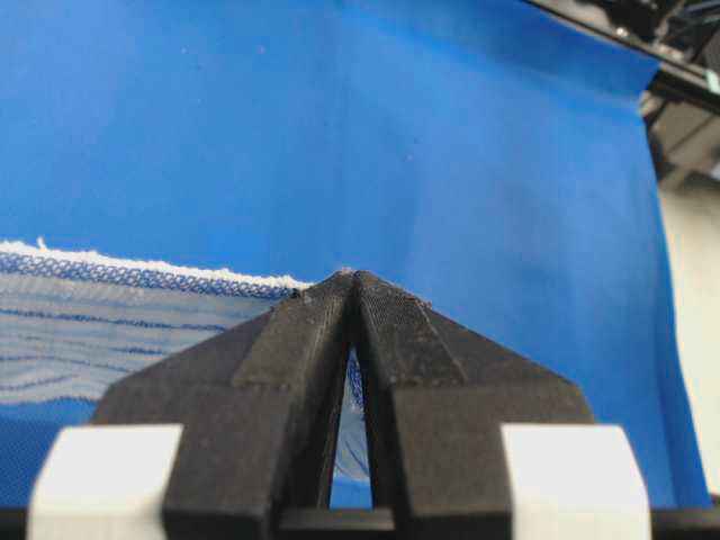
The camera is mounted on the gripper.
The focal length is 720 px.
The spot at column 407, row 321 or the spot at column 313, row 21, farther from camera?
spot at column 313, row 21
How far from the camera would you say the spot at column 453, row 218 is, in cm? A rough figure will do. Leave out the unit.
38
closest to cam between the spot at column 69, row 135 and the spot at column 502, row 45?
spot at column 69, row 135
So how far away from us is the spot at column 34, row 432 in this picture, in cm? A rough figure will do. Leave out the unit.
25
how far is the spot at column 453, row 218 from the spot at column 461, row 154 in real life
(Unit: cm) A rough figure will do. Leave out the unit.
4
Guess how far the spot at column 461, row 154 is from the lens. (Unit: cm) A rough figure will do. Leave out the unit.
40
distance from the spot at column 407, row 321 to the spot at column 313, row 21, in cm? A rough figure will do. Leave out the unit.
31
